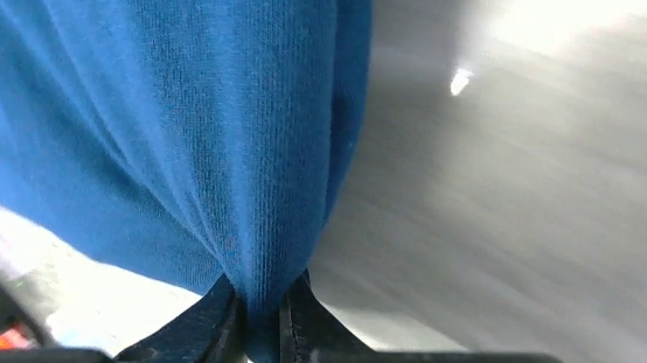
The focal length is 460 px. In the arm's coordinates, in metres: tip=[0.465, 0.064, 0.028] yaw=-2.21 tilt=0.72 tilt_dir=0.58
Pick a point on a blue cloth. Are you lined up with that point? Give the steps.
Blue cloth: pixel (147, 90)
Spot straight below the gripper: (288, 248)
Error right in the image ~ -0.027 m
Error up in the image ~ 0.058 m
Image right, in the arm's axes = (cos(yaw), sin(yaw)) = (cos(-2.21), sin(-2.21)) = (-0.597, -0.803)
Image up, in the arm's axes = (-sin(yaw), cos(yaw)) = (0.803, -0.597)
Move = error right * image right + error up * image up = -0.027 * (-0.597, -0.803) + 0.058 * (0.803, -0.597) = (0.063, -0.013) m
Target = tip + move = (0.465, 0.064) + (0.063, -0.013) = (0.528, 0.051) m
Distance to move = sqrt(0.063**2 + (-0.013)**2) = 0.064 m
Lined up (within 0.02 m)? 0.064 >= 0.02, so no
